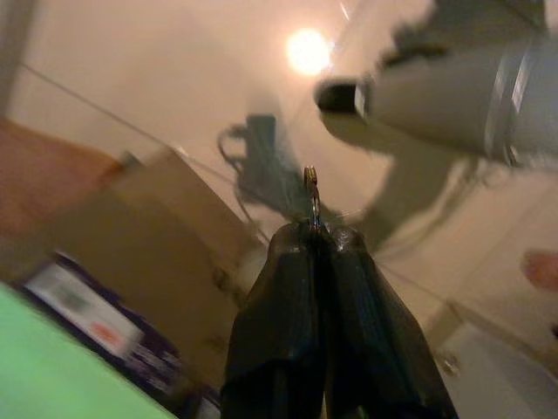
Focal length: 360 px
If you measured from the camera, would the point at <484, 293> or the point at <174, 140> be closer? Of the point at <484, 293> and the point at <174, 140>, the one in front from the camera's view is the point at <174, 140>.
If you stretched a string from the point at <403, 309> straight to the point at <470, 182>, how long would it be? Straight-line distance, the point at <403, 309> to the point at <470, 182>: 87.0 cm.
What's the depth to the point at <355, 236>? The range from the camera to the point at <355, 236> is 8.8 cm.
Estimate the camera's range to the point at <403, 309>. Measured from the camera, the point at <403, 309> is 6.6 cm away.
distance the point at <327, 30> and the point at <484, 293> In the real scene, the point at <327, 30> and the point at <484, 293> are separated by 74.6 cm, point to point.
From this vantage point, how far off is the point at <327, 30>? The range from the camera to the point at <327, 30> is 65.7 cm.
